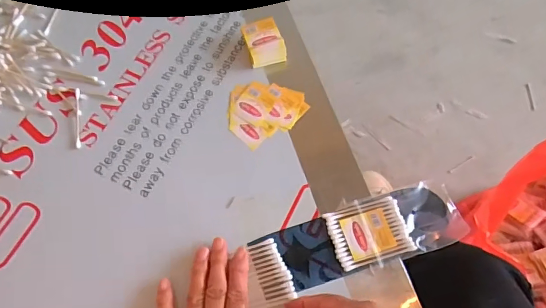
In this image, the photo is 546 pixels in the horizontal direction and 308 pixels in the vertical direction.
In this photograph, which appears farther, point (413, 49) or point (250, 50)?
point (413, 49)

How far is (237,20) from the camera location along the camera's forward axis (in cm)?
50.7

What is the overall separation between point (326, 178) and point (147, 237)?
7.34 inches

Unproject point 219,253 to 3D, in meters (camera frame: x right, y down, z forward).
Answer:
(-0.049, 0.092, 0.384)

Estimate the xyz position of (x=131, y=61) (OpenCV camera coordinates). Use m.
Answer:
(-0.167, -0.109, 0.488)

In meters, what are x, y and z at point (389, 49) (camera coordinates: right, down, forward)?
(0.291, -0.260, 1.031)

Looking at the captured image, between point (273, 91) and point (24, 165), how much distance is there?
28.0cm

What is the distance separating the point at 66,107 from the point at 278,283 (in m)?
0.303

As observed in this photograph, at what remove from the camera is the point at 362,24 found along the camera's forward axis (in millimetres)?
1054

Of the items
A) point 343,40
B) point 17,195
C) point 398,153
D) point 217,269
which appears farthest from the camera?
point 343,40

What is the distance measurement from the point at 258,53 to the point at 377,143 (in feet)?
1.714

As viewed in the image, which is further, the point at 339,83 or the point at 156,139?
the point at 339,83

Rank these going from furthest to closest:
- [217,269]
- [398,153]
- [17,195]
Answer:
[398,153], [17,195], [217,269]

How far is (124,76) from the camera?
48.0cm

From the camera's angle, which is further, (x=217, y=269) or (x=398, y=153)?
(x=398, y=153)

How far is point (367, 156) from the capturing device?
0.917m

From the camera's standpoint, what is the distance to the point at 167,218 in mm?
411

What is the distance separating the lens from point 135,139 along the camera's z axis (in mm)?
448

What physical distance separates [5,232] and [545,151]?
654 mm

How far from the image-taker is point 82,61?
1.604 ft

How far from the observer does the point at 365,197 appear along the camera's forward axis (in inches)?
16.23

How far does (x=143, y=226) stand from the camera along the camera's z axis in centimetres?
40.7

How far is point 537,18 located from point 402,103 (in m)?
0.415
